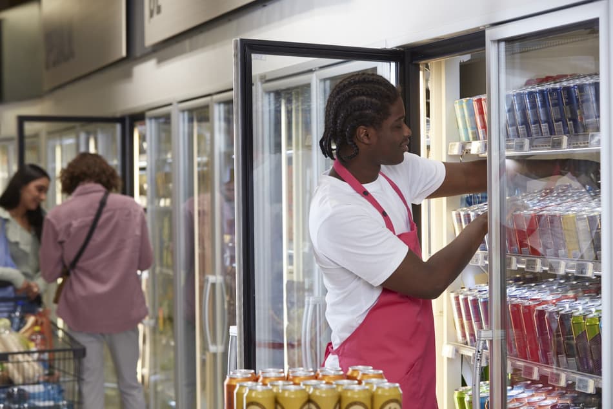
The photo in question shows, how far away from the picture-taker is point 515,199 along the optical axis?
112 inches

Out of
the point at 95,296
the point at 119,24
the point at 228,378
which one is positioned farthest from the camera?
the point at 119,24

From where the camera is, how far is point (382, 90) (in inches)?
106

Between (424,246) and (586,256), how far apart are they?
1.00m

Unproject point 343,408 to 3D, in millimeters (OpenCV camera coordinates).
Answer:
(87, 476, 1900)

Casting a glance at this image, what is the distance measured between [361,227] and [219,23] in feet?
9.10

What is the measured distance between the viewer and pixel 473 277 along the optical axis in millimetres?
3611

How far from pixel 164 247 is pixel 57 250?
3.80ft

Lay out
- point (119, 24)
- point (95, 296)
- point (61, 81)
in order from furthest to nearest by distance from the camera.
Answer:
point (61, 81), point (119, 24), point (95, 296)

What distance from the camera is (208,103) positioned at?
5035 millimetres

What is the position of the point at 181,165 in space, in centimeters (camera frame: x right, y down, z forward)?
(-85, -27, 553)

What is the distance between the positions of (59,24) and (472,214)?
19.4 feet

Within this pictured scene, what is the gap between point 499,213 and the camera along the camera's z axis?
2.79 m

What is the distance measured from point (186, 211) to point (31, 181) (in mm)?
1148

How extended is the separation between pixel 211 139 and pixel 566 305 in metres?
2.77

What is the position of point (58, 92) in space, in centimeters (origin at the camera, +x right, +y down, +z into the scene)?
(-260, -118, 855)

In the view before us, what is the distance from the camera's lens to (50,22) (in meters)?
8.46

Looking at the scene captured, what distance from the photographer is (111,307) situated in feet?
16.5

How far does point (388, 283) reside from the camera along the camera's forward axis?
259 centimetres

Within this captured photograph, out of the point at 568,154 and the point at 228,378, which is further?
the point at 568,154

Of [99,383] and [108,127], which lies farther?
[108,127]

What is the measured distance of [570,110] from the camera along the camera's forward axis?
2.67 metres

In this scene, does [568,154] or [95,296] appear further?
[95,296]
